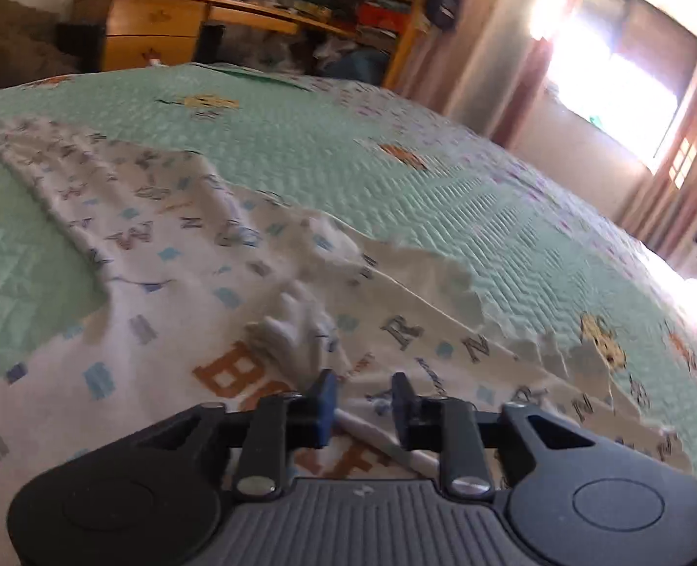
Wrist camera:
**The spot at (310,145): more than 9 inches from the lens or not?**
yes

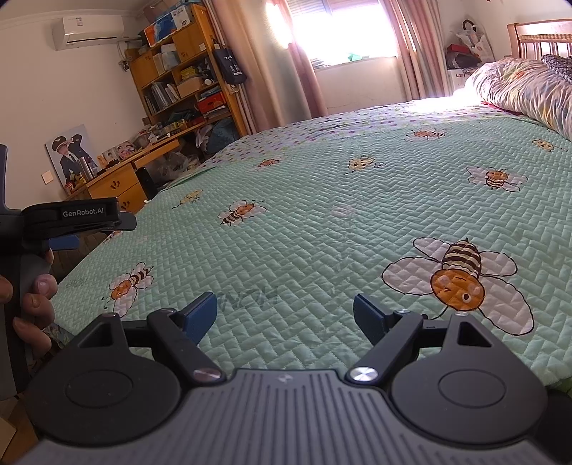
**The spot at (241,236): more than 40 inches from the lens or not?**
no

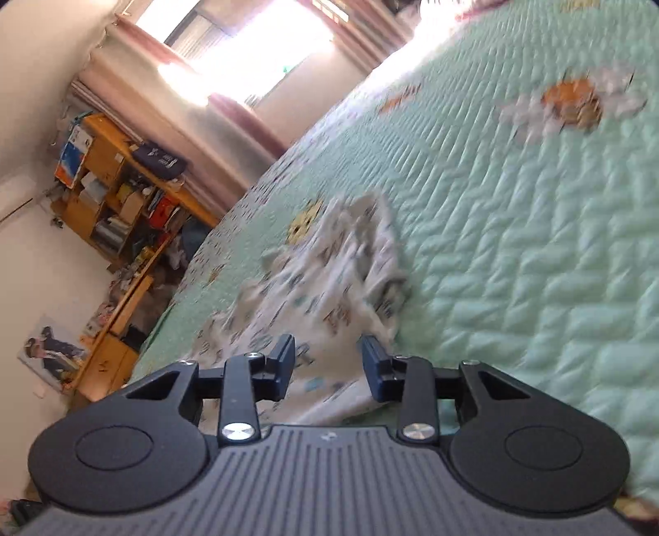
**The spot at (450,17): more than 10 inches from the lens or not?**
yes

